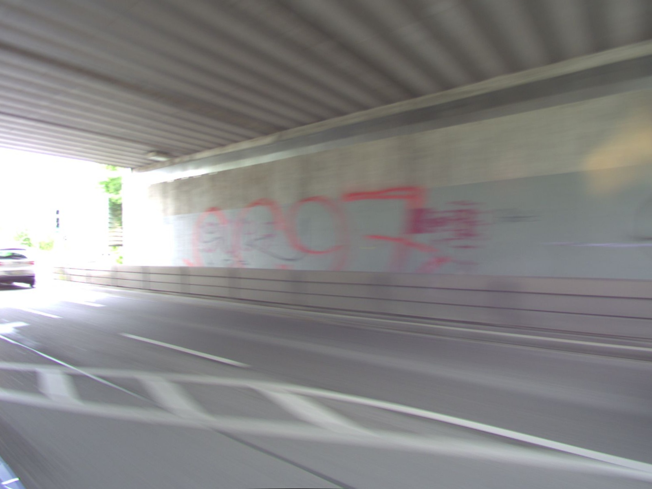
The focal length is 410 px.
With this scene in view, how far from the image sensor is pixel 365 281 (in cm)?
786

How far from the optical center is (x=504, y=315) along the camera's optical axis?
6416 millimetres

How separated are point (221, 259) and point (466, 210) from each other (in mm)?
8435

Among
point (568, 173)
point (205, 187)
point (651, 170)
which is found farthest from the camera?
point (205, 187)

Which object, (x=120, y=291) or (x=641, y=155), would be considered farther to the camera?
(x=120, y=291)

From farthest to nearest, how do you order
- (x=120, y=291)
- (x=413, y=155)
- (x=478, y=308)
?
(x=120, y=291)
(x=413, y=155)
(x=478, y=308)

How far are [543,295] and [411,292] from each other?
2.03m

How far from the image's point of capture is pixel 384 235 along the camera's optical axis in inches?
406

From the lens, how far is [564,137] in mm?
8025

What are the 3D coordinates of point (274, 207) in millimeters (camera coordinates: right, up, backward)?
(-1596, 1125, -12529)

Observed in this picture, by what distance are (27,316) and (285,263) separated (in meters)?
6.62

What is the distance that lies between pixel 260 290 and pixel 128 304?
13.5ft

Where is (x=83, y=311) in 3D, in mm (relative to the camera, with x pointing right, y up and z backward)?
(-5973, -1592, -9637)

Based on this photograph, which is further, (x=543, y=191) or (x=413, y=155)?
(x=413, y=155)

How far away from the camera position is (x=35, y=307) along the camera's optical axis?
10.3m

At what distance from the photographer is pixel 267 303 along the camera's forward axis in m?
9.46

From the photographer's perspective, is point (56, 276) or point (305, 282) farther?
point (56, 276)

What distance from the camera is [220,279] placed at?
1040cm

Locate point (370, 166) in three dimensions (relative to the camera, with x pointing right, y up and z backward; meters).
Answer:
(1.12, 1.95, -10.49)

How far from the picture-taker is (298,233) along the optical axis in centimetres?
1198

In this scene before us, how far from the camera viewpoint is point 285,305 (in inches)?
357

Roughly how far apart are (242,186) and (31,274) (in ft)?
28.1

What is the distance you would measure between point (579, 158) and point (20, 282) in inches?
673
